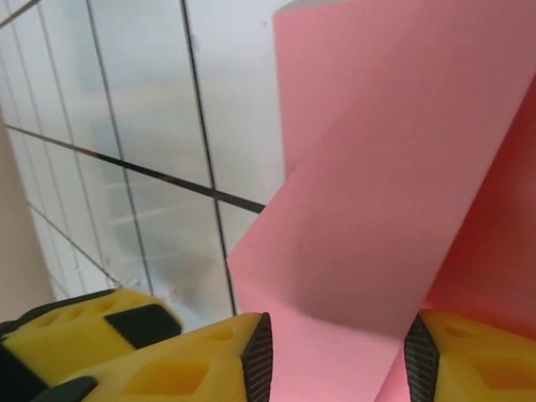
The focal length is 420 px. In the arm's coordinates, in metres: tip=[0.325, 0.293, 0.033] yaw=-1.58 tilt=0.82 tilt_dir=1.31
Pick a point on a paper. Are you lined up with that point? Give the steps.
Paper: pixel (341, 256)
Where the gripper would land if lowered vertically: (339, 331)
Offset right in the picture ≈ 0.000 m
Offset up in the picture ≈ 0.019 m
Picture right, in the arm's axes = (cos(yaw), sin(yaw)) = (cos(-1.58), sin(-1.58)) = (-0.009, -1.000)
Picture up, in the arm's axes = (-sin(yaw), cos(yaw)) = (1.000, -0.009)
Move = offset right * picture right + offset up * picture up = 0.000 * (-0.009, -1.000) + 0.019 * (1.000, -0.009) = (0.019, 0.000) m
New position = tip + move = (0.325, 0.293) + (0.019, 0.000) = (0.344, 0.293) m
Length of the move = sqrt(0.019^2 + 0.000^2) = 0.019 m
Lined up (within 0.02 m)? 0.019 < 0.02, so yes
